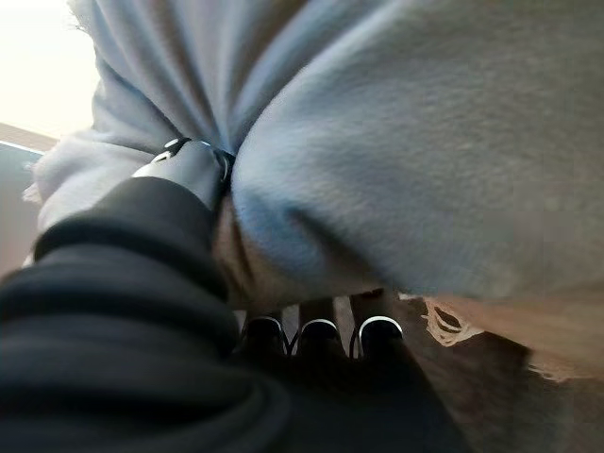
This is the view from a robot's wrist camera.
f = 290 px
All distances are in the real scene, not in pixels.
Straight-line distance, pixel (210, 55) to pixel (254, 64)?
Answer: approximately 15 millimeters
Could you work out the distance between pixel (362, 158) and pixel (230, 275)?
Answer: approximately 51 millimeters
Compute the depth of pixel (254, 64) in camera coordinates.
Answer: approximately 81 millimeters
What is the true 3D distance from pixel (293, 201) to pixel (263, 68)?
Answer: approximately 38 millimeters
